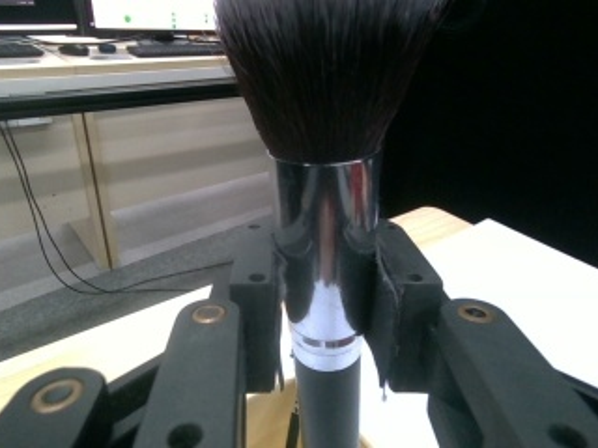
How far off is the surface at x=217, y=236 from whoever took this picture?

~178.0 centimeters

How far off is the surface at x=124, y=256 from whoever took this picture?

~155.5 centimeters

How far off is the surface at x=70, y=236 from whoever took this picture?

~137.8 centimeters

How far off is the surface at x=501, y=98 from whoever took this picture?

~102.9 centimeters

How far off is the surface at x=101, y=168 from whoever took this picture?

~129.1 centimeters

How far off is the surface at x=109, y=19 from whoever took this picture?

~135.9 centimeters

